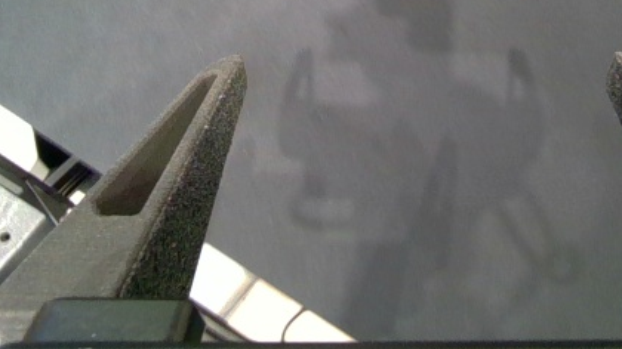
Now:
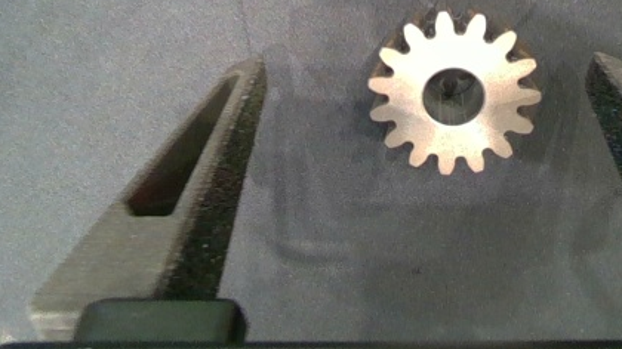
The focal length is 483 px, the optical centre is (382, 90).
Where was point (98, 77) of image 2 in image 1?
out of view
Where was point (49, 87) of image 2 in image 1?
out of view
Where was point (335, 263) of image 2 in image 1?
[287, 36]
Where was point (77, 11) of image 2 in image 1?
out of view
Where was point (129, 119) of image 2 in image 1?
out of view
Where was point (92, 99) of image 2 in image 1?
out of view
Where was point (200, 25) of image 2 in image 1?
out of view
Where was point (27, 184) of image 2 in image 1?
out of view
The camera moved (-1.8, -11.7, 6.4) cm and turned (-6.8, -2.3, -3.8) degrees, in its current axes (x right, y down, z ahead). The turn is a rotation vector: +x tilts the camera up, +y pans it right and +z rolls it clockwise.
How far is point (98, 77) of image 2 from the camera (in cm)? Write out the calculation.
In image 1: out of view, so can't triangulate
Depth by eye ≈ 15.4 cm
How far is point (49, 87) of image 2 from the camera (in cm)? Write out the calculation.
In image 1: out of view, so can't triangulate
Depth by eye ≈ 15.7 cm
